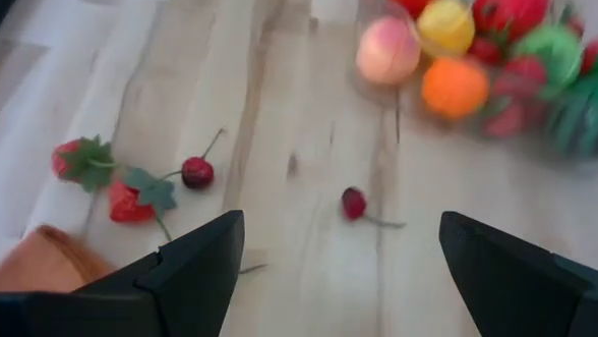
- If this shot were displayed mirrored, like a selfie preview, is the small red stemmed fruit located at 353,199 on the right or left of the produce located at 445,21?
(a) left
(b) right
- (b) right
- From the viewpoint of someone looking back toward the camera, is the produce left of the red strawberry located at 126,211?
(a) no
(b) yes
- (b) yes
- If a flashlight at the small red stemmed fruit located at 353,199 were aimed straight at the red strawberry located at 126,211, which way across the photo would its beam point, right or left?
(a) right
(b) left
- (b) left
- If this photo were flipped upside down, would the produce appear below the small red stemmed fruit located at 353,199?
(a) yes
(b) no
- (a) yes
